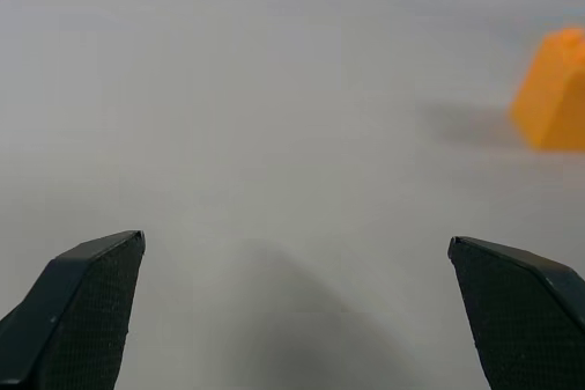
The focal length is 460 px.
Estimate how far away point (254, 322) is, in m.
0.12
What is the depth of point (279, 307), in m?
0.13
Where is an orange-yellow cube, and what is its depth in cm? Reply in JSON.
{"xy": [575, 86], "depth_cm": 17.5}
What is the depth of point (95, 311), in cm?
7.3
